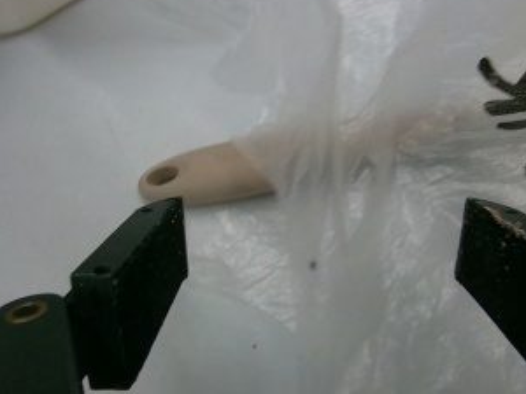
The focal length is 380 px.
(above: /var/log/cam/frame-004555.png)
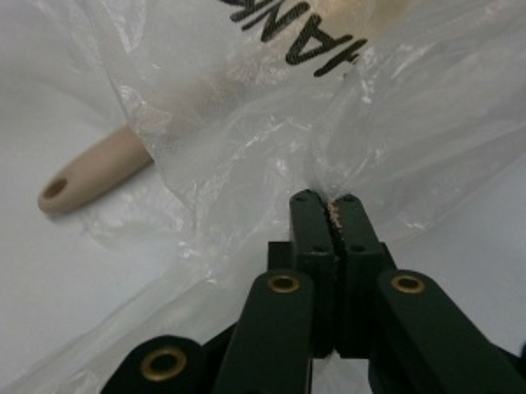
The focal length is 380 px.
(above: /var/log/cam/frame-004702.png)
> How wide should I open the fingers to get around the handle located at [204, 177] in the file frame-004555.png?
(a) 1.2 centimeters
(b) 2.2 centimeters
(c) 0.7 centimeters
(b)
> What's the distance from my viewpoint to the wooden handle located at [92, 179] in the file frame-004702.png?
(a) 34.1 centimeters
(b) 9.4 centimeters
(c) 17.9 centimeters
(c)
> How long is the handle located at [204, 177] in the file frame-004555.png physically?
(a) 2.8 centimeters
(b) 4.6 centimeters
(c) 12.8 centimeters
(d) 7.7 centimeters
(b)
